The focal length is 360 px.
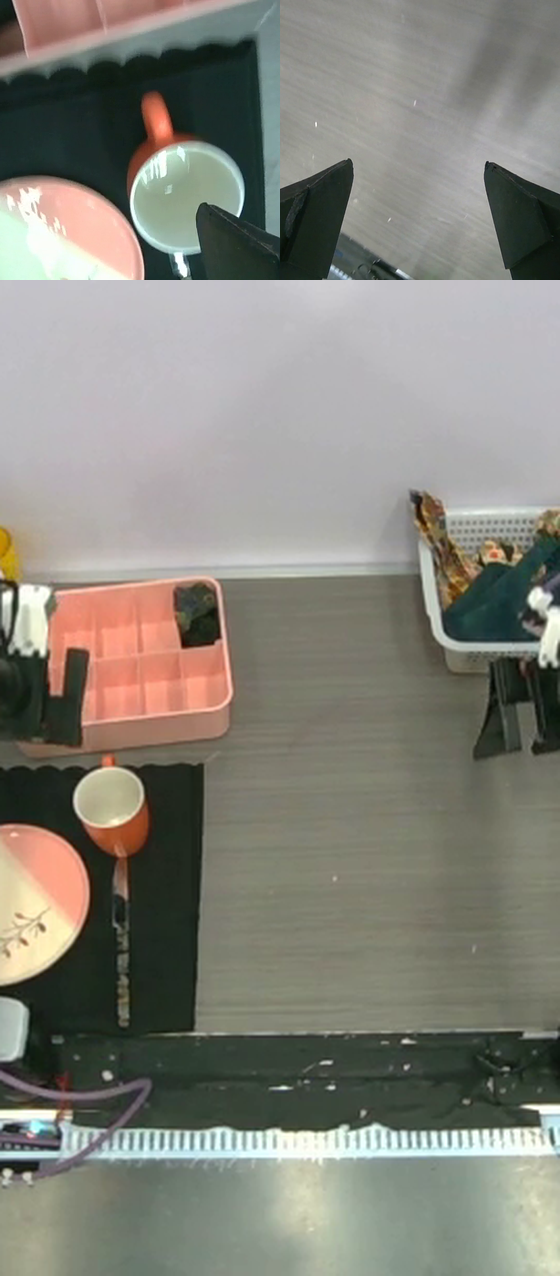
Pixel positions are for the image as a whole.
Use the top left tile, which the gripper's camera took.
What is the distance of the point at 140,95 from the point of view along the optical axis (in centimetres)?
34.0

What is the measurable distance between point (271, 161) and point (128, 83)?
17.0 cm

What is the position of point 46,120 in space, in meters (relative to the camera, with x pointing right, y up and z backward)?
(-0.090, 0.019, -0.337)

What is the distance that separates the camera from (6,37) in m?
0.323

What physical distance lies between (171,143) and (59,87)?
134 mm

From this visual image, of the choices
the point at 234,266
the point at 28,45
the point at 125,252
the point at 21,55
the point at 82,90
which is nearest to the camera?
the point at 234,266

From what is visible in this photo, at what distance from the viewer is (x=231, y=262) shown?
11.2 cm

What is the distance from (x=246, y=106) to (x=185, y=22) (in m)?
0.099

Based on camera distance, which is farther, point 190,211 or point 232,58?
point 232,58

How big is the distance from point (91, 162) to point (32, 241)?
0.342ft

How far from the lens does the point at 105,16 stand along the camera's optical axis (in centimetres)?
33.3

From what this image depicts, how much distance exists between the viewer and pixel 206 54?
0.346 metres

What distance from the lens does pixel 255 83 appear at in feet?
1.184

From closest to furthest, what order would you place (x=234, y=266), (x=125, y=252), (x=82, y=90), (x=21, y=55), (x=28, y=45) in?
(x=234, y=266) < (x=21, y=55) < (x=28, y=45) < (x=82, y=90) < (x=125, y=252)

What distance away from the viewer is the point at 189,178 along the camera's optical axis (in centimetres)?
27.4

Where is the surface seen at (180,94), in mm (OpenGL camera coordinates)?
(36, 42, -343)

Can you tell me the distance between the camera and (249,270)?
9.9cm

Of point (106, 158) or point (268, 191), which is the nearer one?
point (106, 158)

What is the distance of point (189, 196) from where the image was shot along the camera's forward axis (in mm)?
282

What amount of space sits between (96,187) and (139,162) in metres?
0.086

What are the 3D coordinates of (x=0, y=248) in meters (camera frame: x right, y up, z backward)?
(-0.145, -0.113, -0.354)

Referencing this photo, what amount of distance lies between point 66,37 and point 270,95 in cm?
20.5

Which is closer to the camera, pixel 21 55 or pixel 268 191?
pixel 21 55
